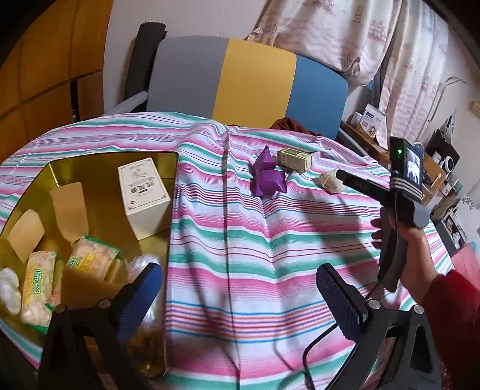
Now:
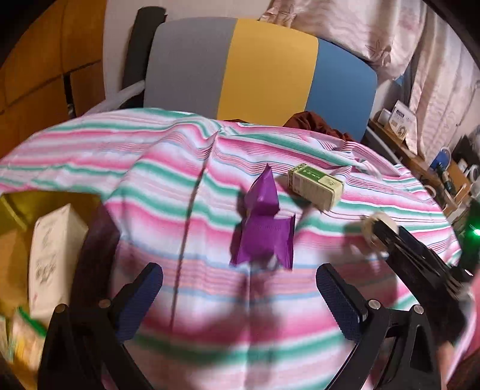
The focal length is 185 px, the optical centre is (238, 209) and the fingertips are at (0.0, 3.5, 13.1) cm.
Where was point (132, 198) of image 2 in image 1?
[186, 161]
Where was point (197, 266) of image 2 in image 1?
[236, 193]
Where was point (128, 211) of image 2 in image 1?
[186, 168]
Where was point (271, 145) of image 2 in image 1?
[264, 139]
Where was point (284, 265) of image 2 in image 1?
[282, 191]
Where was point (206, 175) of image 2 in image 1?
[229, 153]
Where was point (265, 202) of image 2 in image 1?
[268, 162]
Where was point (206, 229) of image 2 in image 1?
[236, 177]
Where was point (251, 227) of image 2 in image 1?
[261, 174]
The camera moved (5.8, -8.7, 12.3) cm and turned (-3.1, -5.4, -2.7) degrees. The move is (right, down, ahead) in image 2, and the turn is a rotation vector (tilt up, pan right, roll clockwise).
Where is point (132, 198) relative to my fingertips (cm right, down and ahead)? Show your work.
Match in image 1: (186, 161)
Lens distortion: too large to triangulate
Depth by eye ≈ 17.2 cm
Right of the camera ≈ -11.2 cm
Down from the camera ≈ -1.2 cm
Offset = (right, down, depth) - fingertips = (-11.2, -1.2, 17.2) - (0.0, 3.5, 13.1) = (-11.2, -4.7, 4.1) cm
If I closed now, would that point be between the fingertips? no
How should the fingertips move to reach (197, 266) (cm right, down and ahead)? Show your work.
Match in image 1: (236, 193)
Lens distortion: small
With the camera's turn undone = (236, 193) rotated by (3.1, 5.4, 2.7) degrees = (255, 183)
Disparity in y = 183 - 266 = -83 px
Pixels from centre = 183 - 209 = -26 px
Depth = (focal length * move down - pixels from centre * move ahead) / disparity = (185 * (-8.7) - (-26) * 12.3) / (-83) = (-1609.5 - (-319.8)) / (-83) = -1289.7 / (-83) = 15.5 cm
Right of the camera ≈ -3.6 cm
Down from the camera ≈ 5.1 cm
Offset = (right, down, depth) - fingertips = (-3.6, 5.1, 15.5) - (0.0, 3.5, 13.1) = (-3.6, 1.6, 2.4) cm
If I closed now, would that point be between the fingertips? no
